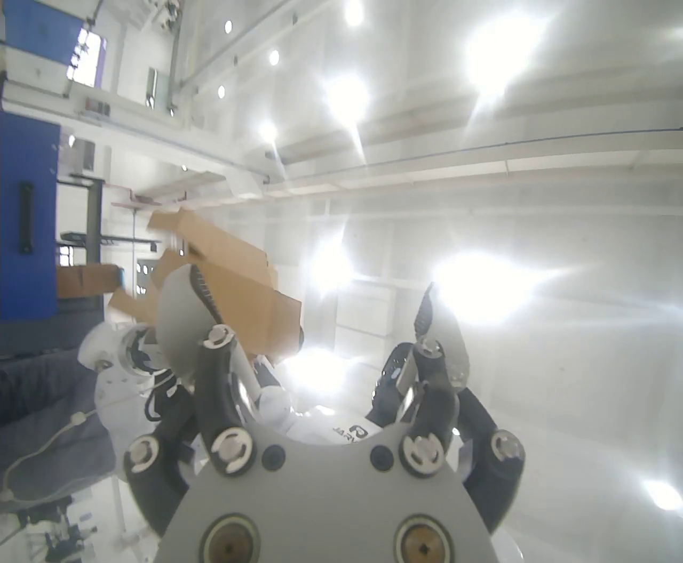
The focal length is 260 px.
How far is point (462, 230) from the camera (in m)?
3.90
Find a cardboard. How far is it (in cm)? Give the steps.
Location: (88, 280)
Edges: (87, 264), (90, 296)
Size in pixels = √((90 - 87)² + (296 - 264)²) = 32 px
Physical size ≈ 8.4 cm
Depth = focal length × physical size / size in pixels = 260 × 8.4 / 32 = 68.2 cm
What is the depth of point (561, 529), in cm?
300.8
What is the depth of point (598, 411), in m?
2.93
